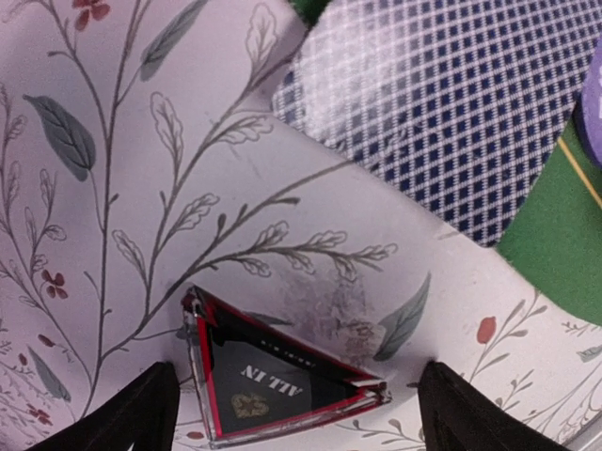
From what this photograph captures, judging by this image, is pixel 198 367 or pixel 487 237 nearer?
pixel 487 237

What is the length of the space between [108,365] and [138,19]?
4.40 inches

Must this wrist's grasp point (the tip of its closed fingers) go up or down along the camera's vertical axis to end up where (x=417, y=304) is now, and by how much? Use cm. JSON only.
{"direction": "up", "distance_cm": 2.8}

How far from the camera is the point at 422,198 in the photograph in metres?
0.069

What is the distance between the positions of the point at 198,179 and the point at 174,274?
28 millimetres

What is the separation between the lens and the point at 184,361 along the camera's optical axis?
0.302ft

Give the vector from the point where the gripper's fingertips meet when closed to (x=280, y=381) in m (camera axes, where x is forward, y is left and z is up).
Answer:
(-0.007, 0.006, 0.004)

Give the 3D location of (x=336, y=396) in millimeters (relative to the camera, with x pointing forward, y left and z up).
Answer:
(88, -12, -53)

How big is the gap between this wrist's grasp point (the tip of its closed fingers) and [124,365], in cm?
6.2

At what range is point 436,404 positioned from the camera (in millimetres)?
80

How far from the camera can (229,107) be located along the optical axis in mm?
68

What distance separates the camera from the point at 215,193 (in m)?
0.075

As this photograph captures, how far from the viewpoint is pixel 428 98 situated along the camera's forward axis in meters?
0.062

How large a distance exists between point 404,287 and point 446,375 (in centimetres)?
3.1

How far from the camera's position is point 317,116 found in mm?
63

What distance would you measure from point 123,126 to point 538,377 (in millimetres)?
170

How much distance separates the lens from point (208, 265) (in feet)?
0.265

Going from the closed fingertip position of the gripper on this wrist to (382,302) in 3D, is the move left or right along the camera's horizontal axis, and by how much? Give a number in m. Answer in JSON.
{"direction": "right", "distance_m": 0.023}

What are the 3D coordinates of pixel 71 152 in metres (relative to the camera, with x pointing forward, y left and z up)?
(0.072, 0.062, 0.019)

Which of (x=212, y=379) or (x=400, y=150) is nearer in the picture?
(x=400, y=150)

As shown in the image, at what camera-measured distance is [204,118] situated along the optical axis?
0.069 m

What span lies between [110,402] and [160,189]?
0.057m

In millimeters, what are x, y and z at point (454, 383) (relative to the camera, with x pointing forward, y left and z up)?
(74, -43, -45)

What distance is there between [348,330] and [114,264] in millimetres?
70
